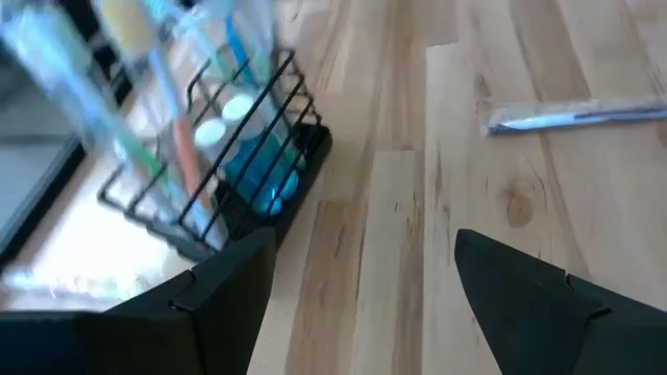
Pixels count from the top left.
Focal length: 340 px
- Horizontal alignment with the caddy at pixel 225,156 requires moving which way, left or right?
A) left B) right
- A
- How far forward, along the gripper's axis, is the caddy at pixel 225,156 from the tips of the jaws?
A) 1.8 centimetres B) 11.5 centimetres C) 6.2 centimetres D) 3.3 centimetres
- B
